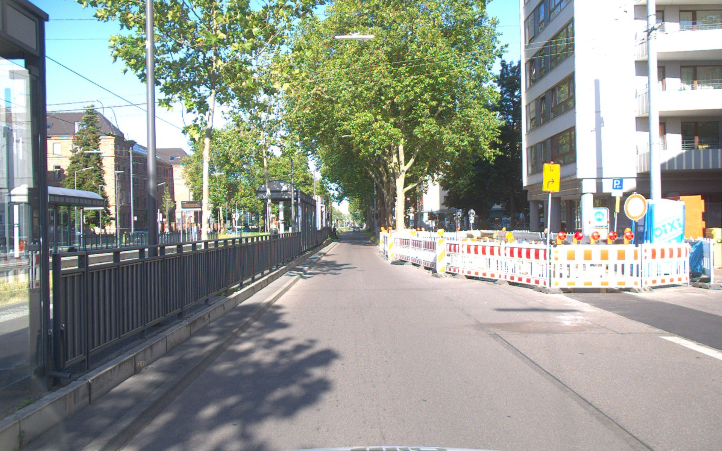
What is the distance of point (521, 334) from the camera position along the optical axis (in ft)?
28.5

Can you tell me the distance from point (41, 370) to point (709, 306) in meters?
11.5

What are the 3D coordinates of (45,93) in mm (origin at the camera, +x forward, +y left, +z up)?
(4455, 2360, 900)

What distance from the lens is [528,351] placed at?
7.55 metres

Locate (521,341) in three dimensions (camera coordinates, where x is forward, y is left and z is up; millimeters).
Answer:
(8240, -2103, -1551)

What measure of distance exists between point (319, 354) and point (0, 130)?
4.44 m

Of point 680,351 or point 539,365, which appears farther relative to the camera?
point 680,351

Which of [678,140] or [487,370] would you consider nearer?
[487,370]

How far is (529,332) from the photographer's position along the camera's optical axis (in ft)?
29.0

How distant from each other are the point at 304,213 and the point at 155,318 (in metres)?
20.3

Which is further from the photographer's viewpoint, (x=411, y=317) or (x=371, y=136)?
(x=371, y=136)

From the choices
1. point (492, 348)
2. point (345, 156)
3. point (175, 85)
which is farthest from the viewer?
point (345, 156)

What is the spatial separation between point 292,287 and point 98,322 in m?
9.82

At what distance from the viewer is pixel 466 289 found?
1475 centimetres

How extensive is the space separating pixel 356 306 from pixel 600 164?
900 inches

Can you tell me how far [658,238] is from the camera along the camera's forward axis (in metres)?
18.7

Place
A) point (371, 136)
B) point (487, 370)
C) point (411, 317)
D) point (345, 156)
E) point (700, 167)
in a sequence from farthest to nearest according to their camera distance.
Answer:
point (345, 156) > point (371, 136) > point (700, 167) > point (411, 317) > point (487, 370)

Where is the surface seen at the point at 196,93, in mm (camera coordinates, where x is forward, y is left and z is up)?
(12875, 3605, 2605)

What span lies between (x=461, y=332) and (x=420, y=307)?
7.95 ft

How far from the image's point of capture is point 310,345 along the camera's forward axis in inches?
313

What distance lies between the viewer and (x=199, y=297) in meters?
8.72

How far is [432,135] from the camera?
4550 centimetres

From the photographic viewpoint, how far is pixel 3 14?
3.99m
